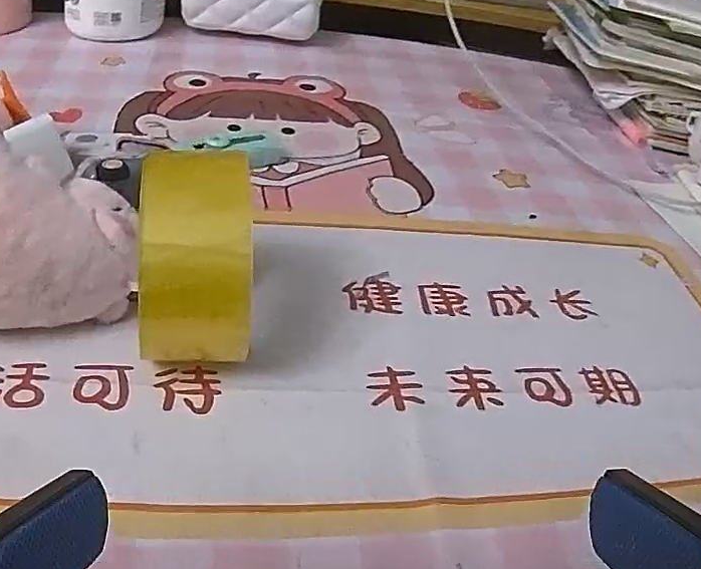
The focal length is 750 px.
Q1. Nearer to camera: the spot at <398, 209>, or the spot at <361, 498>?
A1. spot at <361, 498>

Q2. depth of the spot at <188, 232>
Give it in cm. Number only.
A2. 26.6

Q3. Work out how far the spot at <16, 340> is from the camera's viewpoint. Give it in cm. Number only.
A3. 30.4

Q4. Roughly how far is the spot at <398, 209> from the spot at <463, 355> in the actual scene, in cm? Number only.
A4. 12.7

Q5. Does the spot at <323, 10> fall at a range of less than 100 cm from the camera? Write 1 for yes and 0 for no.
A5. 1

Q6. what depth is the spot at <539, 147> at
Give it in cm. Number only.
A6. 55.6

